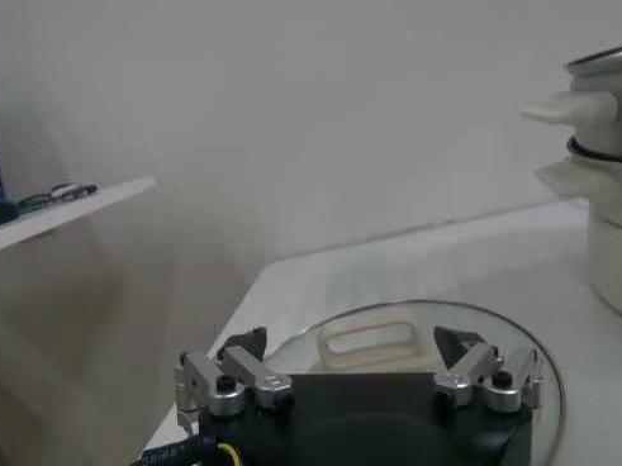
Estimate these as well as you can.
distance camera the spot at pixel (212,65) 679 mm
distance camera the spot at pixel (547,177) 362 mm
distance camera the spot at pixel (444,264) 559 mm
distance camera the spot at pixel (189,243) 788 mm
distance camera the spot at pixel (17,186) 802 mm
distance camera the spot at pixel (473,84) 627 mm
